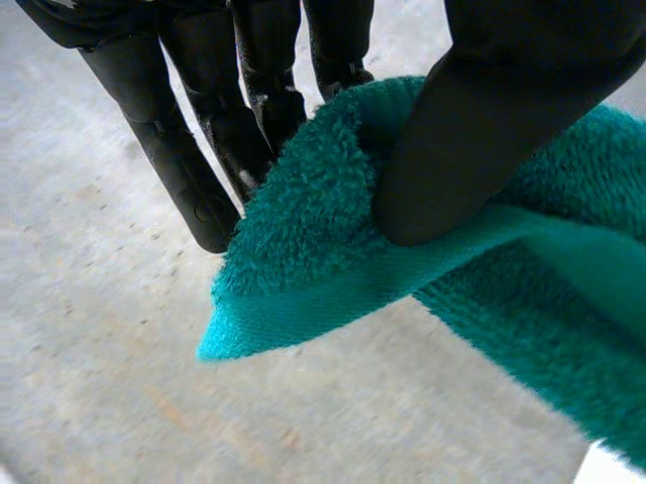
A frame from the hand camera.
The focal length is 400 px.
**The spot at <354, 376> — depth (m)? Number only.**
0.703

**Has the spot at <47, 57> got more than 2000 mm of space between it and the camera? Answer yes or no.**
no

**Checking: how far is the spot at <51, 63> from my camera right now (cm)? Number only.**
93.6

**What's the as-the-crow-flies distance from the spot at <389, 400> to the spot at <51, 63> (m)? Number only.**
1.069

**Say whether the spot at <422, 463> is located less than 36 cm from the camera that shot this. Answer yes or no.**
no

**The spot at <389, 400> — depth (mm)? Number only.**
690

